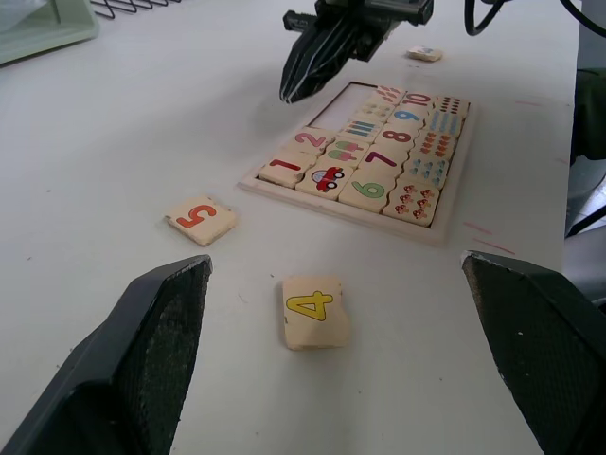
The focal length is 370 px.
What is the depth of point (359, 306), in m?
0.173
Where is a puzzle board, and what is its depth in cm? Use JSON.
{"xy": [383, 171], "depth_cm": 24.8}
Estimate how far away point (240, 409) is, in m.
0.139
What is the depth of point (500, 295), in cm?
8.4
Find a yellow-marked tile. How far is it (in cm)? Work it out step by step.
Position in the image: (366, 190)
Endpoints: (347, 183), (386, 195)
Size in pixels = sqrt((386 - 347)**2 + (195 - 183)**2) = 41 px
Real size ~ 2.6 cm
Depth = focal length * real size / size in pixels = 370 * 2.6 / 41 = 23.5 cm
